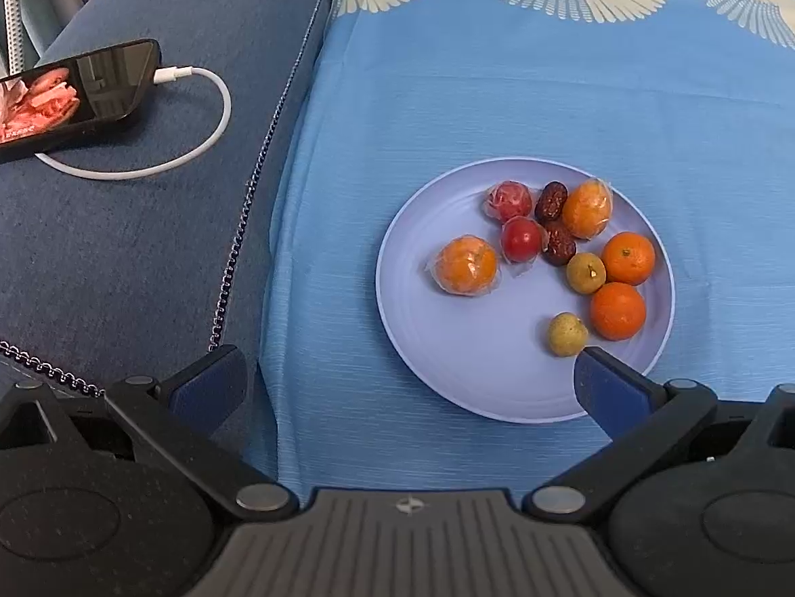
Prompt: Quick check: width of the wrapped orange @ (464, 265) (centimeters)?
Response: roughly 4.1 cm

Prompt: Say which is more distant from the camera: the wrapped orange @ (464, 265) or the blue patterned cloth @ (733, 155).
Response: the blue patterned cloth

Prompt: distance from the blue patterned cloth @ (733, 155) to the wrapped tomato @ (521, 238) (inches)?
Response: roughly 9.4 in

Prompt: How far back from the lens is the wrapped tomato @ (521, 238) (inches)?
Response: roughly 12.7 in

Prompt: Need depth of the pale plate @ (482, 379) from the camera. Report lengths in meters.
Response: roughly 0.294 m

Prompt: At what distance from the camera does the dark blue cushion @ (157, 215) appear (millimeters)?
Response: roughly 242 mm

